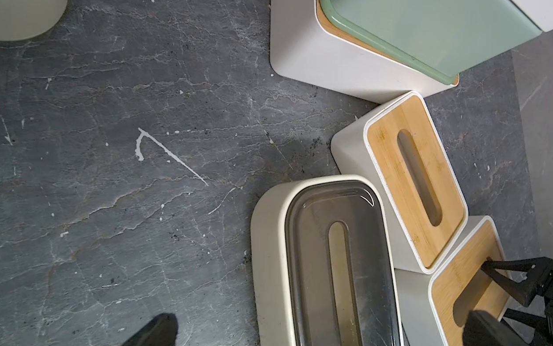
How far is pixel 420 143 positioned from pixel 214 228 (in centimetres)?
24.8

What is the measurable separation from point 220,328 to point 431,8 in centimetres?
30.6

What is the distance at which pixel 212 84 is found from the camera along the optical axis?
293 mm

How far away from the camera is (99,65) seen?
0.840 ft

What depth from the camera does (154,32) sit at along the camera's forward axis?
0.276 meters

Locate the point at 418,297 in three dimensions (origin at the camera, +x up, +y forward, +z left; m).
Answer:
(-0.129, 0.312, -0.159)

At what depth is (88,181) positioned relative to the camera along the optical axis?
0.245m

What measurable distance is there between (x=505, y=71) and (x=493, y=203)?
0.305 m

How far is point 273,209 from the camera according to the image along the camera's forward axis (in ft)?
0.790

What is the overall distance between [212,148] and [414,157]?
8.80 inches

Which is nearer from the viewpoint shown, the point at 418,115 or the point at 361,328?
the point at 361,328

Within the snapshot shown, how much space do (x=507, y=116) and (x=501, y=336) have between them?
2.234ft

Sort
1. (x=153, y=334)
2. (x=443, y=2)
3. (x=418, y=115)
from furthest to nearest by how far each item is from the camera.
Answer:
(x=418, y=115) → (x=443, y=2) → (x=153, y=334)

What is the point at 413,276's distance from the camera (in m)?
0.326

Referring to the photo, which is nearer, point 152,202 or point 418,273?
point 152,202

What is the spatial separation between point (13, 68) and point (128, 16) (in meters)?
0.086

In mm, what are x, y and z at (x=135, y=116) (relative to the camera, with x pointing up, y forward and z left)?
(44, 262, 111)

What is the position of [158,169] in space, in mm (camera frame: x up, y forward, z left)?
(4, 265, 94)

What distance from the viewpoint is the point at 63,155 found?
0.240 metres

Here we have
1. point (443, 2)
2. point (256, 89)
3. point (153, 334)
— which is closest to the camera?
point (153, 334)

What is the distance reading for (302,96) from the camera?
33.6cm

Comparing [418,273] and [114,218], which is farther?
[418,273]

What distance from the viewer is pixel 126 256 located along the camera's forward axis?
248mm
